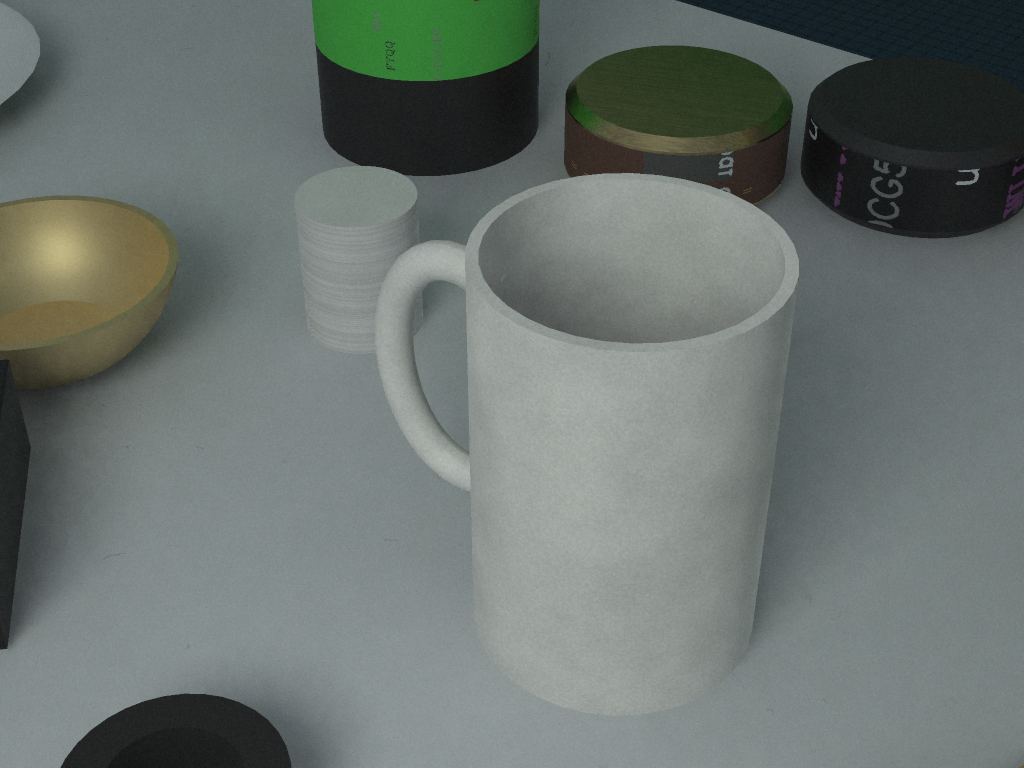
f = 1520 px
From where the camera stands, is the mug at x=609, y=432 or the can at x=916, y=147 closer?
mug
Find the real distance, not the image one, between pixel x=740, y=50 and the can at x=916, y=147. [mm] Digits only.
165
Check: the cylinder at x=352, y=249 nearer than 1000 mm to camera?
yes
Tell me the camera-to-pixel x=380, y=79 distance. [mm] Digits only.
566
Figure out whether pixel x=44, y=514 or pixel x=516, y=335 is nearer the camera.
pixel x=516, y=335
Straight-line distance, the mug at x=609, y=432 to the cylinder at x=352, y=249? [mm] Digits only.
173
